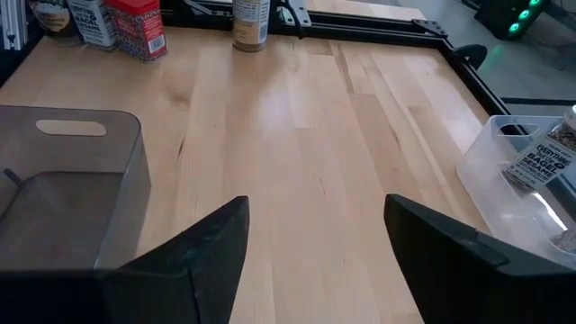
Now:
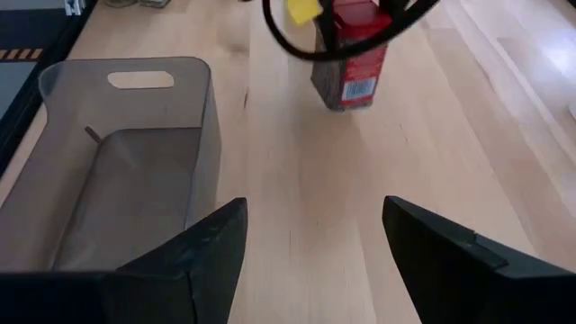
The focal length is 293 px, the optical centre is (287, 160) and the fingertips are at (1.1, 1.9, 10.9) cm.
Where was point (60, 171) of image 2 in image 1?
out of view
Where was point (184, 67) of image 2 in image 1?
[116, 119]
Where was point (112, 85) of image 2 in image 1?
[41, 130]
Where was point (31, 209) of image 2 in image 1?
out of view
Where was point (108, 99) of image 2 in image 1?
[34, 143]
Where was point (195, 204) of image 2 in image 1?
[107, 249]
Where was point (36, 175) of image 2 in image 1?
out of view
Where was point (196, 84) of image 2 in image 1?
[126, 135]
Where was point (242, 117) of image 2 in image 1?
[175, 164]
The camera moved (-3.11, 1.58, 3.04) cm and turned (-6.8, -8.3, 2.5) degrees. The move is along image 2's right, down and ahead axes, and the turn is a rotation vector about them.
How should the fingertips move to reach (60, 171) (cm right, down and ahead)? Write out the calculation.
Same point in image 1: out of view, so can't triangulate
Depth ≈ 24.6 cm
Right of the camera ≈ -19.2 cm
Down from the camera ≈ 1.0 cm
From the fingertips = (right, down, depth) - fingertips = (-19.2, 1.0, 24.6) - (1.1, 1.9, 10.9) = (-20.3, -0.9, 13.7) cm
If I closed now, would that point be between the fingertips? no
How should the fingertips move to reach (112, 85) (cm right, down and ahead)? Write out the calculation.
Same point in image 1: (41, 130)
Lens distortion: small
Corrected for the turn = (41, 130) rotated by (6.8, 8.3, -2.5) degrees = (101, 108)
Shift in y = 108 - 85 = 23 px
Pixels from centre = 108 - 160 = -52 px
Depth = (focal length × move down - pixels from centre × move ahead) / shift = (293 × 1.58 - (-52) × 3.04) / 23 = (462.94 - (-158.08)) / 23 = 621.02 / 23 = 27.0 cm
Right of the camera = (x - centre x) × depth / focal length = (112 - 287) × 27.0 / 293 = -16.1 cm
Down from the camera = (y - centre y) × depth / focal length = (85 - 160) × 27.0 / 293 = -6.9 cm
From the fingertips = (right, down, depth) - fingertips = (-16.1, -6.9, 27.0) - (1.1, 1.9, 10.9) = (-17.2, -8.8, 16.1) cm
If I closed now, would that point be between the fingertips? no
